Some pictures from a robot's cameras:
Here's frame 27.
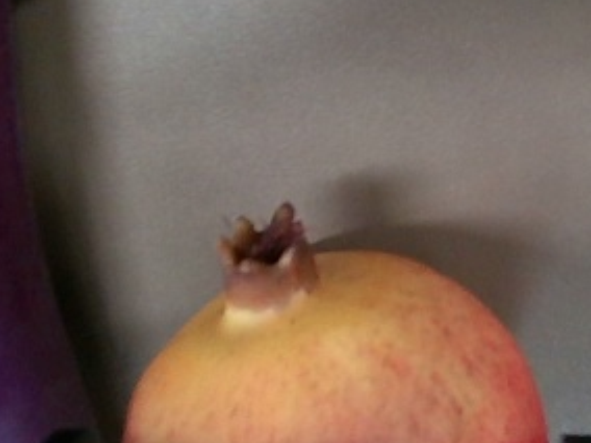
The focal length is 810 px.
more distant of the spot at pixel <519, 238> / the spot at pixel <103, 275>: The spot at pixel <103, 275>.
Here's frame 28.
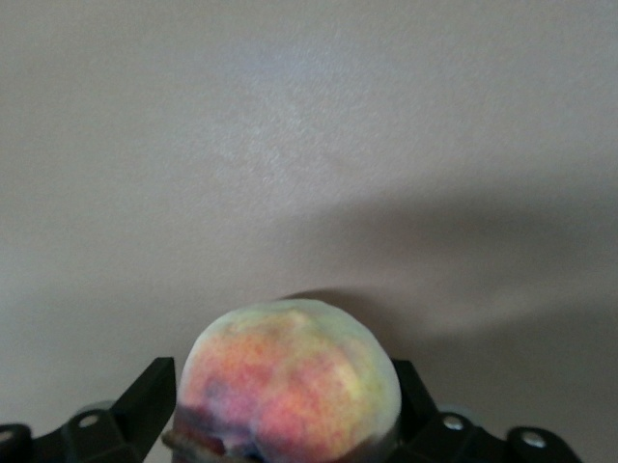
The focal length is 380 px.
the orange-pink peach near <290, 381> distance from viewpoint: 107 millimeters.
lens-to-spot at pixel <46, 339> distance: 190 millimeters.
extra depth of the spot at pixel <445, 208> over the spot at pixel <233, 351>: 24 millimeters.
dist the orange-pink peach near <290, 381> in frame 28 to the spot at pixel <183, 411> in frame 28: 38 millimeters.
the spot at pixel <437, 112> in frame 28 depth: 136 millimeters.
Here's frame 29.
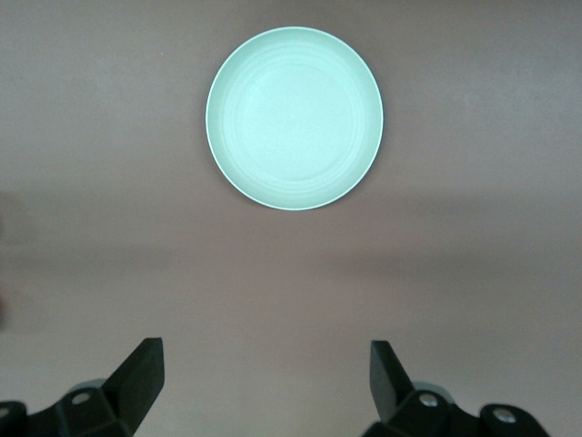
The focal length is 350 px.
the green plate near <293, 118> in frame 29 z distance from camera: 466 millimeters.
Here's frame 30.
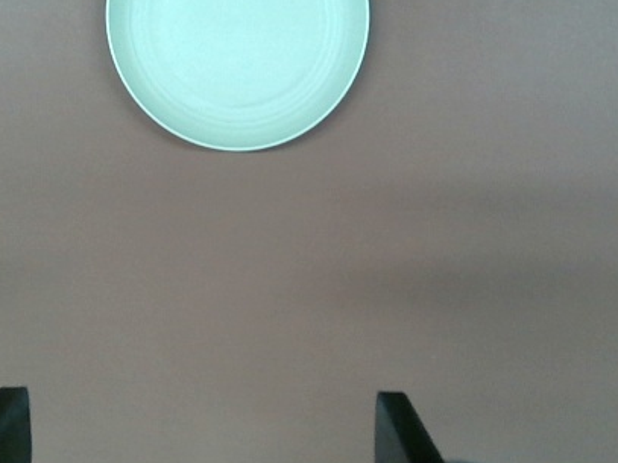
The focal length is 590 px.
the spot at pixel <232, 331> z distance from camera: 589 millimeters.
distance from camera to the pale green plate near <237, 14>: 505 millimeters.
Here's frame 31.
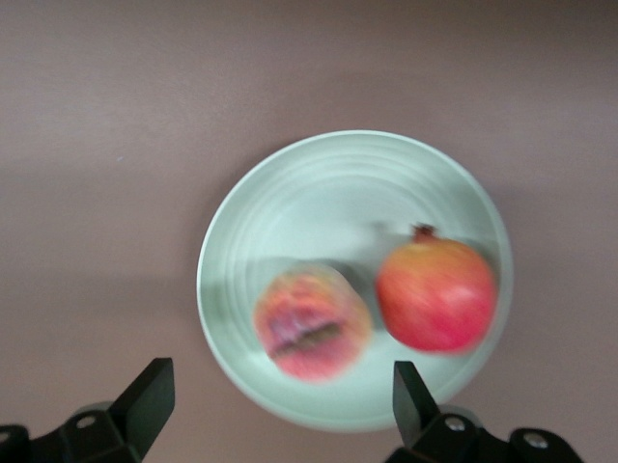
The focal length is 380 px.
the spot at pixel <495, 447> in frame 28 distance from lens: 101 millimeters.
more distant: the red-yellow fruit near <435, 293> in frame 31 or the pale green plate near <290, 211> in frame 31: The pale green plate.
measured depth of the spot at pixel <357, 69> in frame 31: 264 millimeters.
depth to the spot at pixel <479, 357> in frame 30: 620 millimeters.
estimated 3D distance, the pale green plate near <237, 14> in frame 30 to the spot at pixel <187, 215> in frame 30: 192 millimeters.
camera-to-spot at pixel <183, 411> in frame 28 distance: 117 millimeters.
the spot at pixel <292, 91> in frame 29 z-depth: 458 millimeters.
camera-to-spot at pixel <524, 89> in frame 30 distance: 551 millimeters.
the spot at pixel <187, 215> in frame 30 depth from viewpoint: 553 millimeters.
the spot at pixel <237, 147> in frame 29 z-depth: 472 millimeters.
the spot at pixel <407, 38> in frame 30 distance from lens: 529 millimeters.
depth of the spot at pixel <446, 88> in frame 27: 150 millimeters.
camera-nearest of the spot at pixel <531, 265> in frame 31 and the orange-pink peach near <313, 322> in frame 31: The orange-pink peach near <313, 322> in frame 31.
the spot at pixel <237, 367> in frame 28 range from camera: 113 millimeters.
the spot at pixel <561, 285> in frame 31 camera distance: 302 millimeters.
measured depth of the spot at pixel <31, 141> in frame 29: 482 millimeters.
